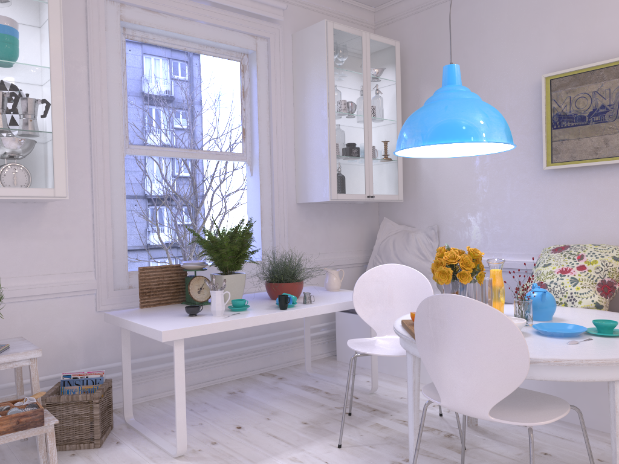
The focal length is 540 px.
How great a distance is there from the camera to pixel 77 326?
3.13 m

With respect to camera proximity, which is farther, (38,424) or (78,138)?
(78,138)

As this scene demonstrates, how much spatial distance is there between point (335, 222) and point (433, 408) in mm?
1828

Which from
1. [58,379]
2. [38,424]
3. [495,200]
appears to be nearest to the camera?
[38,424]

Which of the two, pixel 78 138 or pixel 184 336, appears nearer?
pixel 184 336

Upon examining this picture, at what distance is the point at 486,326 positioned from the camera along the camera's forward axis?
66.3 inches

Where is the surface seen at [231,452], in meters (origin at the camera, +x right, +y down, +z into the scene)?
(-0.37, 1.05, 2.55)

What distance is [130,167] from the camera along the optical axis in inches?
266

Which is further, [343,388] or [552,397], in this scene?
[343,388]

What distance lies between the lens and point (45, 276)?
9.88ft

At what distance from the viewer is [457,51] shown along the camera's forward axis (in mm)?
4121

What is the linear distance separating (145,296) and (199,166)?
14.8 feet

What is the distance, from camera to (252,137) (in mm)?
4063

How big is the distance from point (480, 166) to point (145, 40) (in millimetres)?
2528

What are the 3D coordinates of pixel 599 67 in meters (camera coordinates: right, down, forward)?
(1.78, -1.01, 3.28)

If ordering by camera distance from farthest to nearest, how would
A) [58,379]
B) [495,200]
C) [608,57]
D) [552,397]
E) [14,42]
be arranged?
[495,200] → [608,57] → [58,379] → [14,42] → [552,397]

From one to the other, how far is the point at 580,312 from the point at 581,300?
0.51 m

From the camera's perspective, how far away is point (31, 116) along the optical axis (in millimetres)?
2611

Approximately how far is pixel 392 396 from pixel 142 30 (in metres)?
2.84

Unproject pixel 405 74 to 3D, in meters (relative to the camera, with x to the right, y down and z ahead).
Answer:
(0.81, -1.33, 4.52)

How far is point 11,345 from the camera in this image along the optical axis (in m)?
2.57

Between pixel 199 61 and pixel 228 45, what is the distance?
242mm

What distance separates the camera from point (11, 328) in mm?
2905
